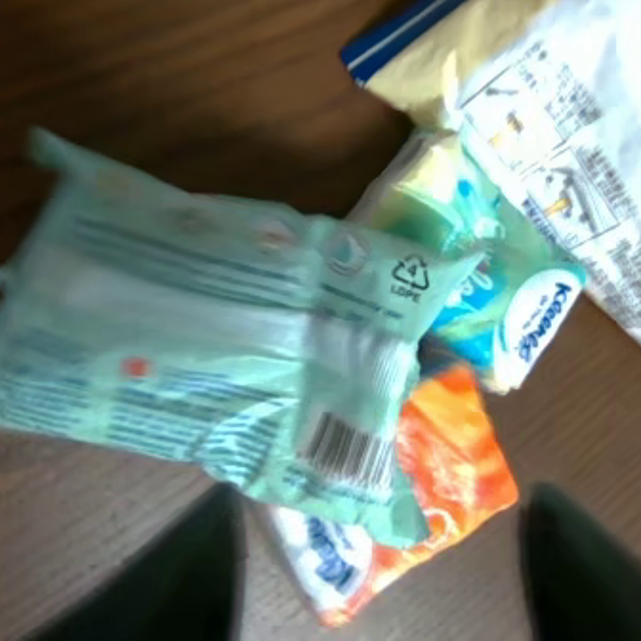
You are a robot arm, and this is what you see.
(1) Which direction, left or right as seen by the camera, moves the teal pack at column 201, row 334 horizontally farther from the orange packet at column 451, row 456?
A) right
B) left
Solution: B
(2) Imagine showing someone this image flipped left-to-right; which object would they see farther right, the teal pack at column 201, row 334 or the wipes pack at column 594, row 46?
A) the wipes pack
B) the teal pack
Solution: B
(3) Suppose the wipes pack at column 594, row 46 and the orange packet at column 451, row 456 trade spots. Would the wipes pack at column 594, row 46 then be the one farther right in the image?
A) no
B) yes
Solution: A
